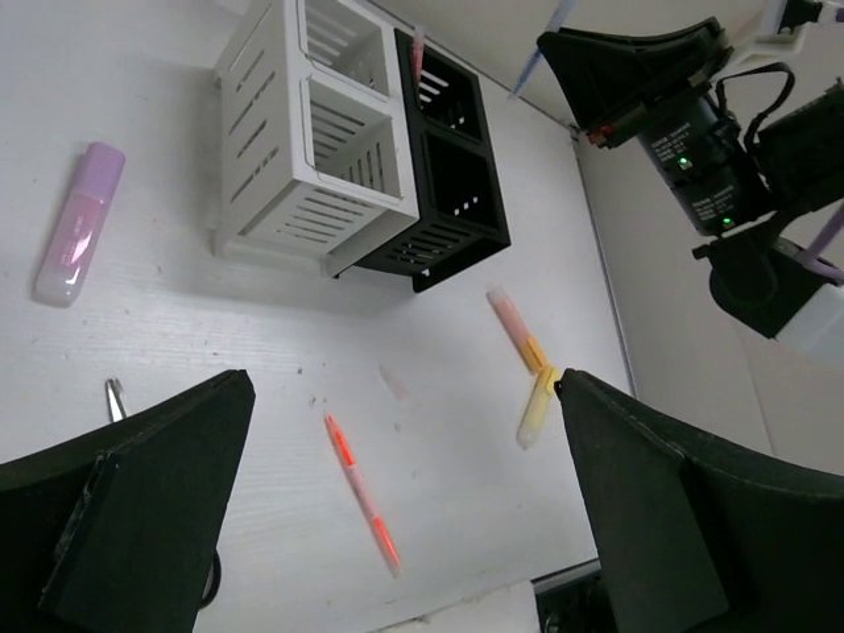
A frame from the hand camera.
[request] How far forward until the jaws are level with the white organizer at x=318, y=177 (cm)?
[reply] About 20.2 centimetres
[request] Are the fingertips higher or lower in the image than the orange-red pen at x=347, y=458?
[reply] Higher
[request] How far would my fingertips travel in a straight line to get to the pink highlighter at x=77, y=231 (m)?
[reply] About 0.302 metres
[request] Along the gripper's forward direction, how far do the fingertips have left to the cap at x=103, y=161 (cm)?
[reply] About 23.3 centimetres
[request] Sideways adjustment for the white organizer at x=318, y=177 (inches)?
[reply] Left: 2.5 inches
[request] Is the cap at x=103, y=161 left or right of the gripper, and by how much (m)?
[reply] Left: 0.219 metres
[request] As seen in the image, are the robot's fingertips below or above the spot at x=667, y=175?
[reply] Below
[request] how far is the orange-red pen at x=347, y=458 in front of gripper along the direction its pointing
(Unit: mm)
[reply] About 102 millimetres
